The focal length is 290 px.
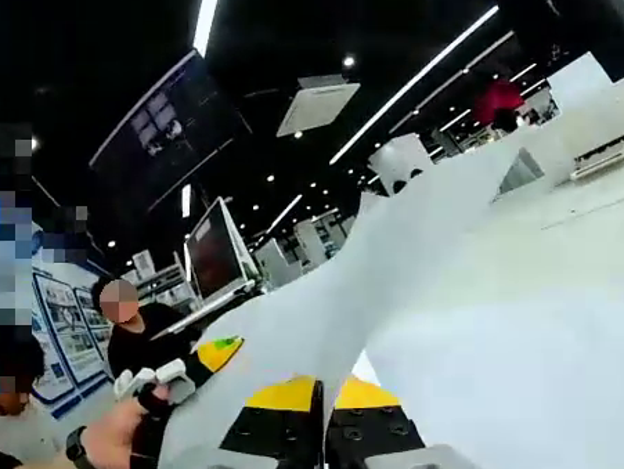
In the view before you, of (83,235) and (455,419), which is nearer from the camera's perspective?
(455,419)

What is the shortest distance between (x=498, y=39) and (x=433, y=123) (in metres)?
2.630

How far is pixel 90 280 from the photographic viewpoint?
330.5cm

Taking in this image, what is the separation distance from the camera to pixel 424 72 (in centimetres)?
370.8

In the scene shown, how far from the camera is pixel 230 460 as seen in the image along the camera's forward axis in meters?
0.053

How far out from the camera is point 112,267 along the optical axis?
13.654ft

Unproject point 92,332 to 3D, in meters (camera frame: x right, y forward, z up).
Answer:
(-2.587, 2.540, -1.109)

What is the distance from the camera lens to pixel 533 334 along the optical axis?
6.25 inches

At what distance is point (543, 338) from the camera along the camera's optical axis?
0.146 meters

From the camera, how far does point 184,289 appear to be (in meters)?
4.224

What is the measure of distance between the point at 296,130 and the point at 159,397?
3860 mm

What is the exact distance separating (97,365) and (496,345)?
11.207 feet

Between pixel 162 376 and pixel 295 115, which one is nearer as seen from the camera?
pixel 162 376

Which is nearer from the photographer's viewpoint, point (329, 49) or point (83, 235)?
point (329, 49)

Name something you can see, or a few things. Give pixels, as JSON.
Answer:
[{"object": "white printer-like box", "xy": [603, 132]}]

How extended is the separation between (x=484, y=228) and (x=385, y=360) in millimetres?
476

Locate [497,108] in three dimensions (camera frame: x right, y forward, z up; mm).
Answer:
(1770, 2202, 1241)

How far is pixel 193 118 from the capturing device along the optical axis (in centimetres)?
76.5
